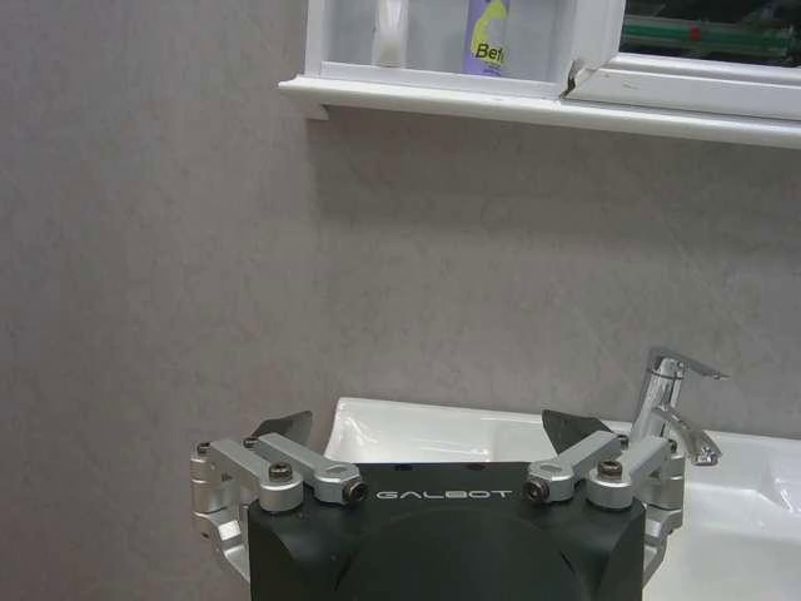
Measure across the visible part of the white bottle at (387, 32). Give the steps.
Real size ≈ 3.3 cm
Opposite edges: (374, 32), (405, 34)
Apparent size = √((405 − 374)² + (34 − 32)²) = 31 px
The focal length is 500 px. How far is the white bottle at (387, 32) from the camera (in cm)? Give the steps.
Depth = focal length × real size ÷ apparent size = 500 × 3.3 ÷ 31 = 53.2 cm
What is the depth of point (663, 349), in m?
0.58
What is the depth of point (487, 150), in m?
0.62
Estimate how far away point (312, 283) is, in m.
0.66
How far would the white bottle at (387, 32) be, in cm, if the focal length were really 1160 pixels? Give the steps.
Depth = focal length × real size ÷ apparent size = 1160 × 3.3 ÷ 31 = 123.5 cm
